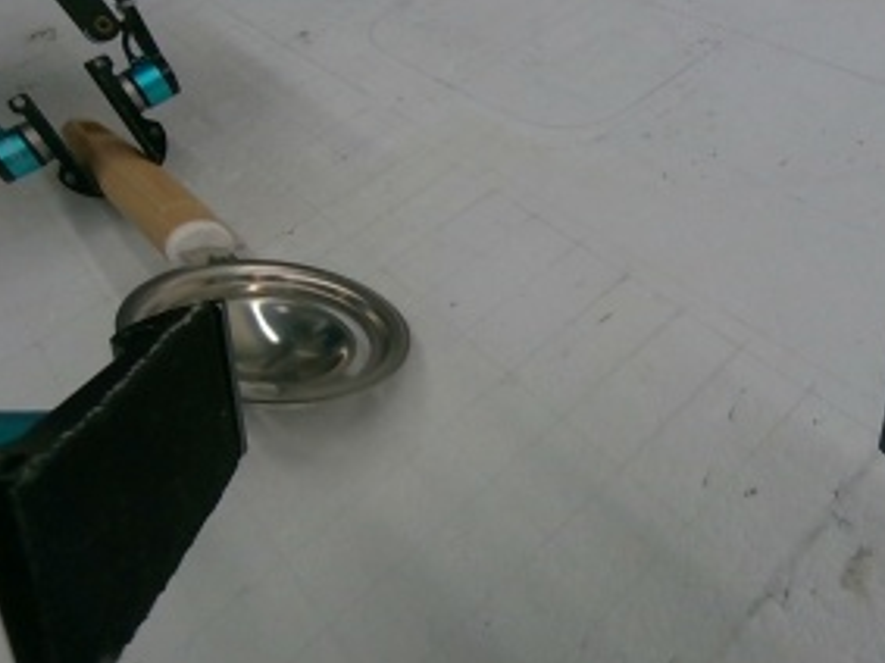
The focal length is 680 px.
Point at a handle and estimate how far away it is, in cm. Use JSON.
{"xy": [173, 217], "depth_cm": 20.6}
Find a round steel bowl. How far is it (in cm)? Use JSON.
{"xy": [320, 336], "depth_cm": 18.5}
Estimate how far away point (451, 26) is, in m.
0.310
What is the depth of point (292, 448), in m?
0.176
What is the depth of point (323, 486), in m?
0.168
